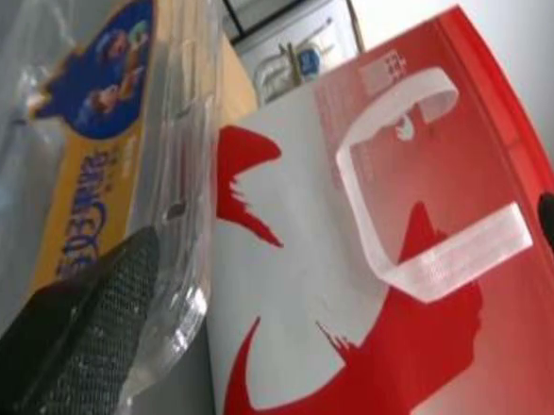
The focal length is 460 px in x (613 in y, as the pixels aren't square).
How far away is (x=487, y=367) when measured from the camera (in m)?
0.293

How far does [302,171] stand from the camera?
0.401 meters

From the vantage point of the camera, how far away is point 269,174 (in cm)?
41.5

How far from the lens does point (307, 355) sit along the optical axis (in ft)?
1.120

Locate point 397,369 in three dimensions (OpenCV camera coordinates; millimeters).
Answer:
(83, 83, 313)

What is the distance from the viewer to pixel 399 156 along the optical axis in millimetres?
358

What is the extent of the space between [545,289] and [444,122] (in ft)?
0.383

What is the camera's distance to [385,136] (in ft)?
1.210

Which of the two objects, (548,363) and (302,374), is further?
(302,374)

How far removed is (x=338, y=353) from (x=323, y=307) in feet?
0.092

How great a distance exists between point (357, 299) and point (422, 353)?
0.053 m

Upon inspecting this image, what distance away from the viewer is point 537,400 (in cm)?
27.9

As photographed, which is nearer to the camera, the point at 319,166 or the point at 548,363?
the point at 548,363

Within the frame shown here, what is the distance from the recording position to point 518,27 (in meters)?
3.475

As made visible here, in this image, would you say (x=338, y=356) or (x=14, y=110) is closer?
(x=14, y=110)

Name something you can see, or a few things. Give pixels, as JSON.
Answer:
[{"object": "label", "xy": [91, 191]}, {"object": "lid", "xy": [109, 153]}]

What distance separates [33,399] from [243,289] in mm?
314

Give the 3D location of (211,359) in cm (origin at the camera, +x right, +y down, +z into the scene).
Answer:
(-5.3, 9.4, 38.6)
